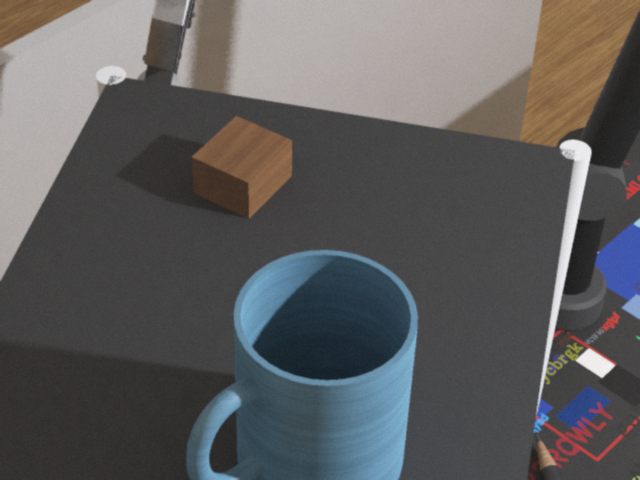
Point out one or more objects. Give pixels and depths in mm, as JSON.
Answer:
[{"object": "mug", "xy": [316, 340], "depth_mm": 696}]

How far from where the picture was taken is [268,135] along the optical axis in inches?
32.46

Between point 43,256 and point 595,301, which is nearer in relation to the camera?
point 43,256

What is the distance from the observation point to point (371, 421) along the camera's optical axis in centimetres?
62.5

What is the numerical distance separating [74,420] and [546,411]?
64.4 centimetres

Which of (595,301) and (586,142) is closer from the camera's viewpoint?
(586,142)

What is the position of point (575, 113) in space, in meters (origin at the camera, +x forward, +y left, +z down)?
(3.066, -0.547, -0.271)

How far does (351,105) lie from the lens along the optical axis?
1.841 m

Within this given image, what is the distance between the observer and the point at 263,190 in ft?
2.676

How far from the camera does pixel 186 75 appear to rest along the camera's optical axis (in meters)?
1.554

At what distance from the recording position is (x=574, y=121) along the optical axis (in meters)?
3.046

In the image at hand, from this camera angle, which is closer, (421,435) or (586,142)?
(421,435)

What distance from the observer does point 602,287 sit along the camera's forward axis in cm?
132.5

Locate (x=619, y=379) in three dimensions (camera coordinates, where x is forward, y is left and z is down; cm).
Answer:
(129.2, -27.0, 12.6)

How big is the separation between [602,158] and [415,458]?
568 mm

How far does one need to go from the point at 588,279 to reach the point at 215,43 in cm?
50.6

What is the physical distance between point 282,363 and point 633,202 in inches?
33.02

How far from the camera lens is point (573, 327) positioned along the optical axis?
132.6 centimetres
